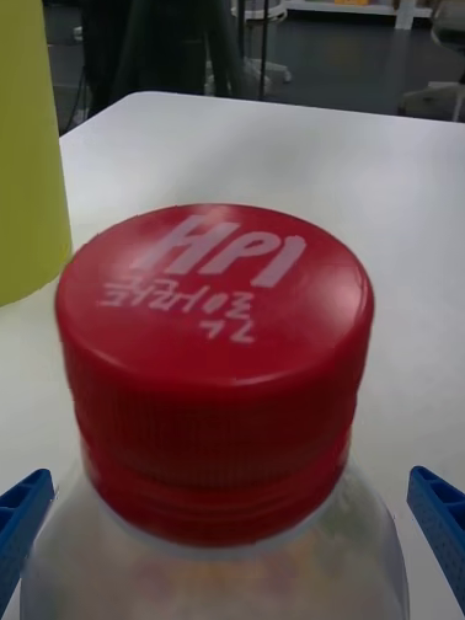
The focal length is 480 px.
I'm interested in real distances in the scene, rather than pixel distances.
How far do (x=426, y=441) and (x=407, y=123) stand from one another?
600mm

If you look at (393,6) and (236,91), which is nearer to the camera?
(236,91)

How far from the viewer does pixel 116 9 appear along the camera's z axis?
55.20 inches

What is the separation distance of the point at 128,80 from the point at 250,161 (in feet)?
2.77

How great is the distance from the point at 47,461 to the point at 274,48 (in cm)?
512.1

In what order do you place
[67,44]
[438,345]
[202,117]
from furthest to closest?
[67,44] > [202,117] > [438,345]

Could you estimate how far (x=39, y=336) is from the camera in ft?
1.16

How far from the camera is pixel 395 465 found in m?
0.27

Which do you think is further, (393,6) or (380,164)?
(393,6)

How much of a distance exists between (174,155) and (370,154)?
256 millimetres

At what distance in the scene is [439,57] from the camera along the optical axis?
14.508 ft

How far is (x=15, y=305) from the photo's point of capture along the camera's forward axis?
384 mm

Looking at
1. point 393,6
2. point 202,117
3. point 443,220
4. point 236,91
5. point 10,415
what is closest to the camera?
point 10,415

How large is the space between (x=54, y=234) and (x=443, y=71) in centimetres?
446.5

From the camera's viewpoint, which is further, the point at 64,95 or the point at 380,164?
the point at 64,95

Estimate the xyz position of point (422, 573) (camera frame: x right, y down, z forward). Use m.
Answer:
(0.091, 0.127, 0.221)

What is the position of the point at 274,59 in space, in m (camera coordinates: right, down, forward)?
(0.374, -2.194, 4.391)

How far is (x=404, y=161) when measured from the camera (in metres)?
0.63

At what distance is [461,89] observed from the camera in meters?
3.18

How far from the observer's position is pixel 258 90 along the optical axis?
3383mm

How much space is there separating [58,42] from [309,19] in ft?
9.81

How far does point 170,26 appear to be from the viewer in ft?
4.23

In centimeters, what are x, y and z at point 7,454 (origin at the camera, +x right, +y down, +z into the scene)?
(-13.0, 8.4, 27.2)
